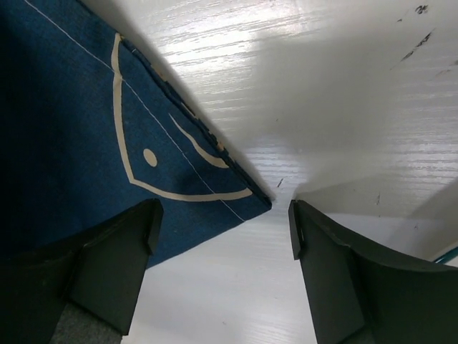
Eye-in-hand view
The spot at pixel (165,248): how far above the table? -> About 0.0 centimetres.
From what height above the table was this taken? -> About 11.8 centimetres.
